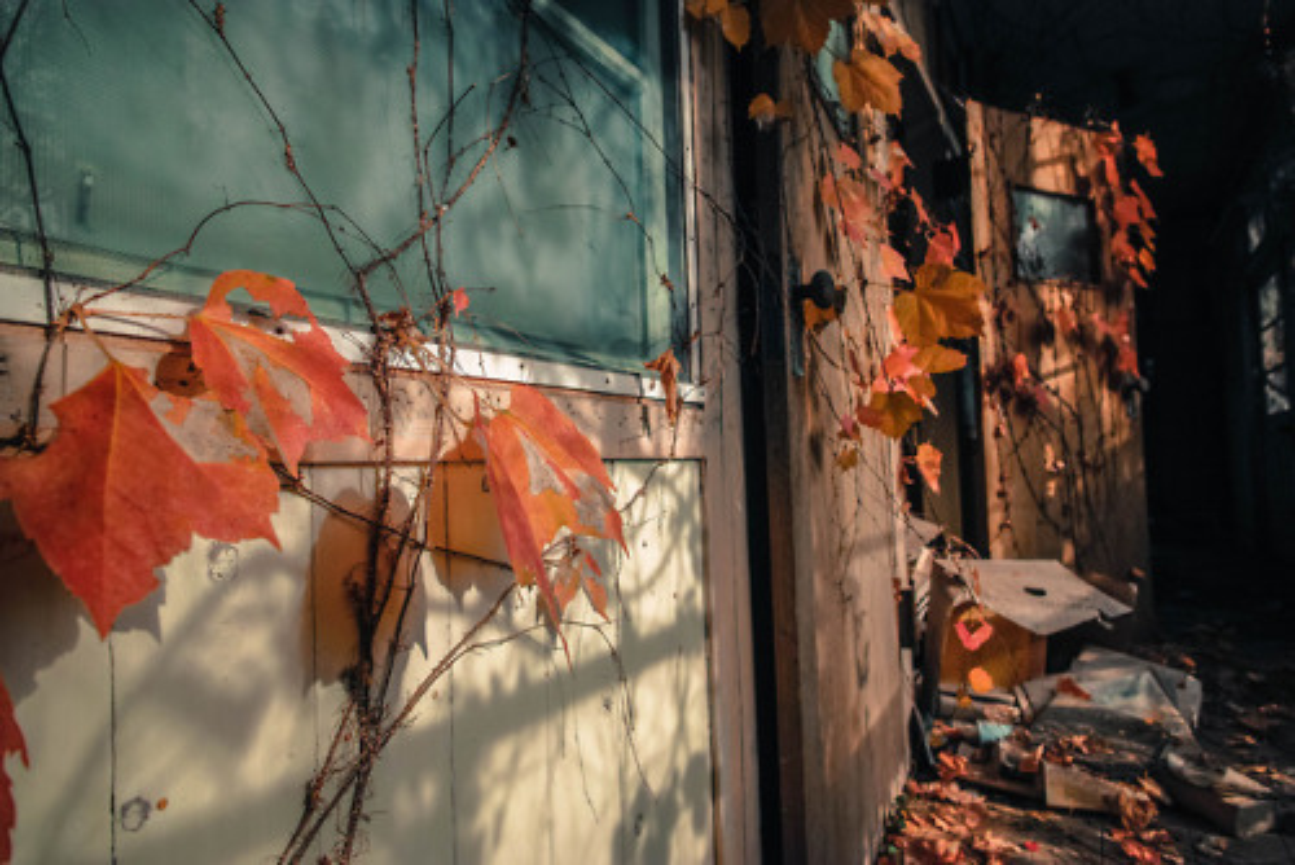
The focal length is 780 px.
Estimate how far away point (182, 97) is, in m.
0.654
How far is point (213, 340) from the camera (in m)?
0.589
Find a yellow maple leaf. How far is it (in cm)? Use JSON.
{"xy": [941, 306], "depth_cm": 118.3}
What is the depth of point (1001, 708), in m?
1.873
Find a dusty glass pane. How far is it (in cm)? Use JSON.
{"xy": [1052, 236], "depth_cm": 272.0}
